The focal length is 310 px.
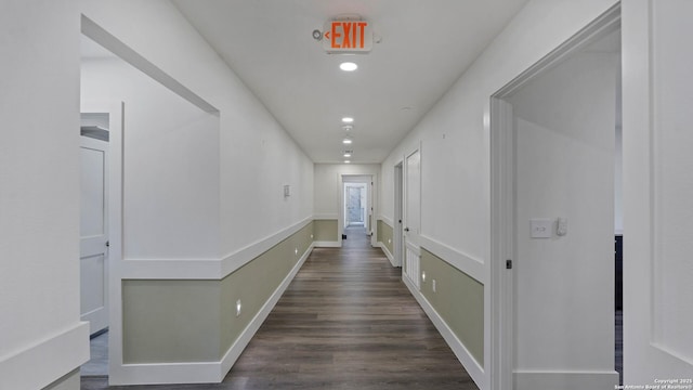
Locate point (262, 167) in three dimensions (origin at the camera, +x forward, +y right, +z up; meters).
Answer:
(3.46, -0.94, 0.31)

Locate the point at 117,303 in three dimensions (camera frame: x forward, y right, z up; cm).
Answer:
(221, -165, -78)

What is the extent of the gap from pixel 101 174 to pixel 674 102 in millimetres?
4121

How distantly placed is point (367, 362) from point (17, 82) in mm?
2673

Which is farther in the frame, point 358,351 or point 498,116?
point 358,351

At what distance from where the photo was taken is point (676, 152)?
2.94 feet

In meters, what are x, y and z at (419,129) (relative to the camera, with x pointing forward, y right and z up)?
(4.12, 0.98, 0.88)

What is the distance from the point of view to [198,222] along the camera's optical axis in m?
2.28

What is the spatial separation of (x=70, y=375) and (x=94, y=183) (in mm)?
2702

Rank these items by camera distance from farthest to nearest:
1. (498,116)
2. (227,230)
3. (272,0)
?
(227,230)
(498,116)
(272,0)

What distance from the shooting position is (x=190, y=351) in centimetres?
228

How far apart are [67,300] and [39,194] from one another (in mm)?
360

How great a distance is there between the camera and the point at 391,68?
95.3 inches

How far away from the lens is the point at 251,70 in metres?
2.49

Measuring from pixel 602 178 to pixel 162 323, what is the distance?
3326 mm

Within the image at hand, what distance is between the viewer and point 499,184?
2.04 m

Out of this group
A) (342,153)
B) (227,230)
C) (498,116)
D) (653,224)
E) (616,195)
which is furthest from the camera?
(342,153)

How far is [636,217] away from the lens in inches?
39.7

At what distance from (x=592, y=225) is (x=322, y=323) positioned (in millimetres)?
2662

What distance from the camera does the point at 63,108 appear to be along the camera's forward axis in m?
0.99

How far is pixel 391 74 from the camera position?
2.53 m

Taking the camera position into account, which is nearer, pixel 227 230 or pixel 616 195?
pixel 227 230

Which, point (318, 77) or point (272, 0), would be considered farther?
point (318, 77)
